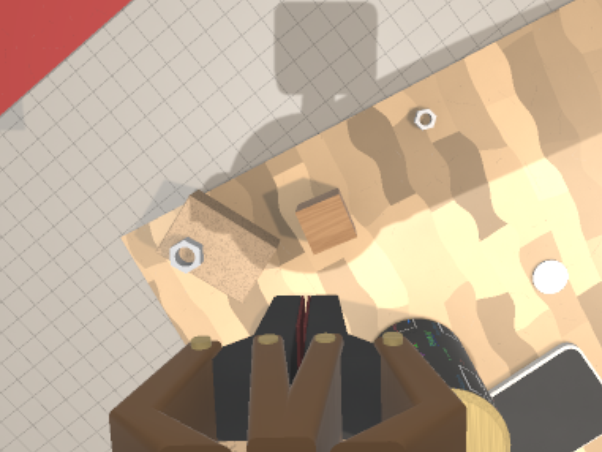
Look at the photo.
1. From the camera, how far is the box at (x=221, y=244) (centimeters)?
Roughly 36.9cm from the viewpoint.
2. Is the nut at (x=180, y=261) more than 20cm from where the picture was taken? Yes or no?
yes
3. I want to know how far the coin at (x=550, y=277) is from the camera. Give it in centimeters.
Somewhere near 38.7cm.
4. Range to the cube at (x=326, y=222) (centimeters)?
Estimated at 35.8cm.
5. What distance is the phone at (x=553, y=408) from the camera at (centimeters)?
About 40.1cm from the camera.
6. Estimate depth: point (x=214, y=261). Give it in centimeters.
Maybe 37.1cm.
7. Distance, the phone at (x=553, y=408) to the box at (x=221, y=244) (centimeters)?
About 27.1cm apart.
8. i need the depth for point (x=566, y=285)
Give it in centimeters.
Approximately 38.9cm.
